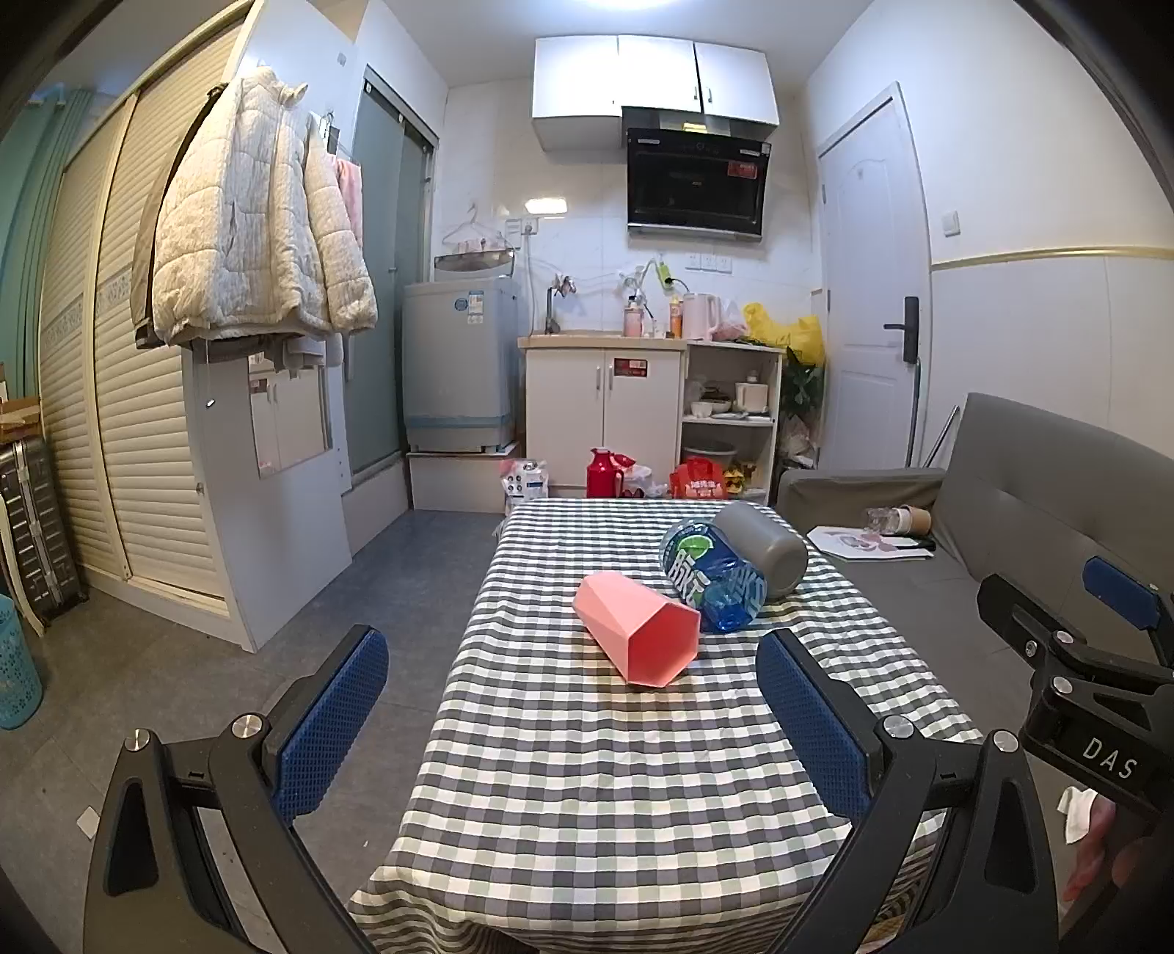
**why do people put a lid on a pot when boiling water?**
It traps the heat so the water boils faster.

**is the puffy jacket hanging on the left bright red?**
No, it's cream coloured.

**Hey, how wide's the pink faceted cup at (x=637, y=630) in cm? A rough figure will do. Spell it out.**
six centimetres

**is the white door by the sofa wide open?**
No, it's shut.

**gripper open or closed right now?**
The gripper is open, with its blue pads well apart.

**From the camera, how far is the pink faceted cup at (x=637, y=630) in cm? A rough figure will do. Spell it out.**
twenty-nine centimetres

